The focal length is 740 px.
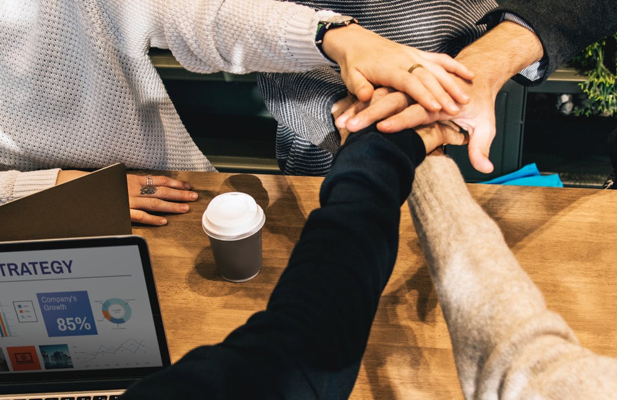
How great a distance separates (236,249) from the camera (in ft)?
4.31

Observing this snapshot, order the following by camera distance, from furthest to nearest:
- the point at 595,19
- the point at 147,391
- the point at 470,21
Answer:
the point at 470,21, the point at 595,19, the point at 147,391

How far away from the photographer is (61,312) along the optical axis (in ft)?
3.70

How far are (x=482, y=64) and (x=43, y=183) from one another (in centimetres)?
101

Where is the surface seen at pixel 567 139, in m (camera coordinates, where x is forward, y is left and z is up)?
(3.35, -1.21, 0.28)

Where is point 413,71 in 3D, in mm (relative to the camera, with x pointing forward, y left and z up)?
(1351, -195, 236)

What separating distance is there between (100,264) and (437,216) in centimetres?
49

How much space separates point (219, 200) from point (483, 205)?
53cm

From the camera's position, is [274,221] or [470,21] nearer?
[274,221]

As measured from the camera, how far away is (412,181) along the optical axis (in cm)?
105

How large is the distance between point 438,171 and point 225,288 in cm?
48

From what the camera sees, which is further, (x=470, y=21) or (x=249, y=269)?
(x=470, y=21)

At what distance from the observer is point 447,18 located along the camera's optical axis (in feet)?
6.25

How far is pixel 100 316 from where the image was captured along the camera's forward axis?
1.13 metres

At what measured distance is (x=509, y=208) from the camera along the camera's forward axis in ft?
4.81

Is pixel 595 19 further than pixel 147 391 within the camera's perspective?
Yes

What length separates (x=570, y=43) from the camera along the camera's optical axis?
158 cm

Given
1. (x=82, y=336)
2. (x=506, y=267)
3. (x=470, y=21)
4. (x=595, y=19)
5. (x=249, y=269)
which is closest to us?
(x=506, y=267)

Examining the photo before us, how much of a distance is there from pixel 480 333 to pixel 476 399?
0.07 meters

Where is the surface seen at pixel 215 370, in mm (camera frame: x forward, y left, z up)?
(730, 88, -166)

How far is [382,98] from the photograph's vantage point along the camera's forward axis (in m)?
1.28

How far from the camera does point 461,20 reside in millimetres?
1911

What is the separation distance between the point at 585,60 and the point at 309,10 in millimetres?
1575
